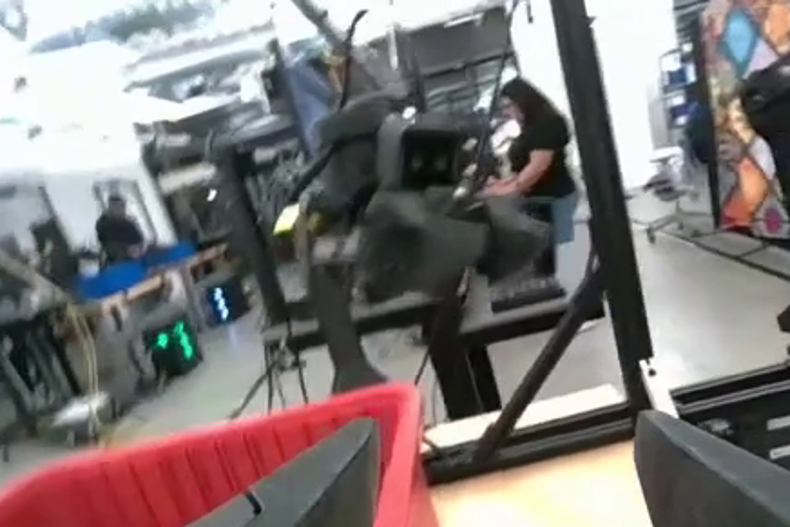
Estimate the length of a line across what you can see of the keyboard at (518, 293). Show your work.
Real size ≈ 14.6 cm
Opposite edges: (491, 300), (558, 284)
Size in the image = √((558 − 491)² + (300 − 284)²) = 69 px
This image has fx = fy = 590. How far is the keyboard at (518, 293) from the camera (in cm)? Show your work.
Distance from the camera = focal length × real size / size in the image = 590 × 14.6 / 69 = 124.8 cm
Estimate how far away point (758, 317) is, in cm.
324.0
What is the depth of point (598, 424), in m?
0.80
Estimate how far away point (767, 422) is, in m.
0.77
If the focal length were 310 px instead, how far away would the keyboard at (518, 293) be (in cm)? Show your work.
Distance from the camera = focal length × real size / size in the image = 310 × 14.6 / 69 = 65.6 cm
